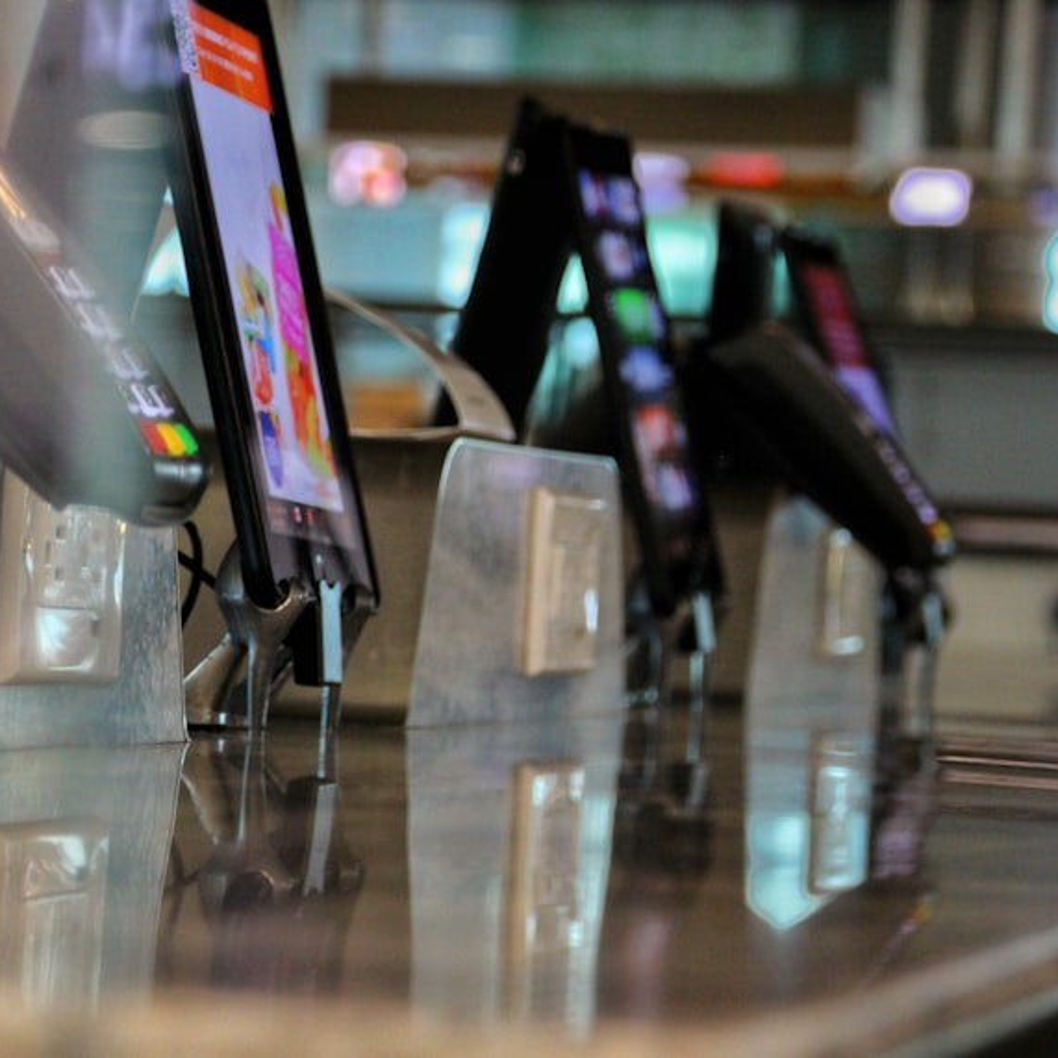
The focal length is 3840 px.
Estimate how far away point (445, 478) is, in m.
2.44
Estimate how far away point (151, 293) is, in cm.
216.4
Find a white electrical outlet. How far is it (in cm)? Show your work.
Position in the image: (56, 591)
Edge pixels: (50, 504), (60, 680)
Size in pixels = sqrt((60 - 50)^2 + (680 - 504)^2) = 176 px
Real size: about 8.9 cm
Depth = focal length * real size / size in pixels = 3840 * 8.9 / 176 = 194.2 cm
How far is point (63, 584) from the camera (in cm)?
193.4
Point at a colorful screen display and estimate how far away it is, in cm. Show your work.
Position in the image: (260, 267)
Edge pixels: (204, 8), (315, 534)
Size in pixels = sqrt((315 - 204)^2 + (534 - 8)^2) = 538 px
Real size: about 30.8 cm
Depth = focal length * real size / size in pixels = 3840 * 30.8 / 538 = 219.8 cm
